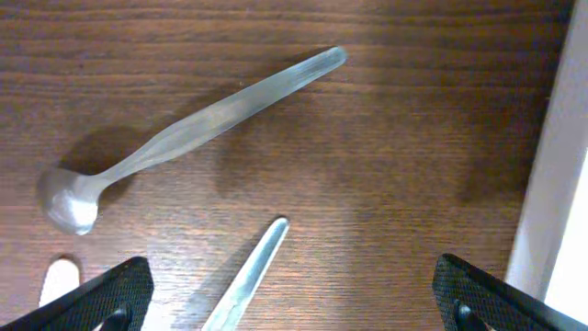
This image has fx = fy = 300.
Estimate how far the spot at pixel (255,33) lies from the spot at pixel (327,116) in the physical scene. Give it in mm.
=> 40 mm.
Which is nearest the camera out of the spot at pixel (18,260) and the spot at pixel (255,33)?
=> The spot at pixel (255,33).
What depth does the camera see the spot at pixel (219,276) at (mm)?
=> 128 mm.
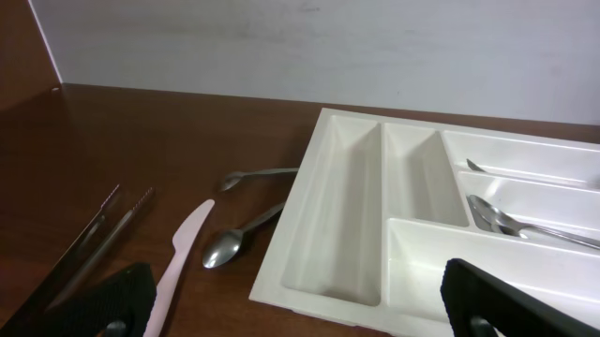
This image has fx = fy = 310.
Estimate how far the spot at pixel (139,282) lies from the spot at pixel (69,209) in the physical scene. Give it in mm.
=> 330 mm.
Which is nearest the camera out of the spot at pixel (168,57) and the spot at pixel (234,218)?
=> The spot at pixel (234,218).
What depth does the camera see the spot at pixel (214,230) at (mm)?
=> 322 mm.
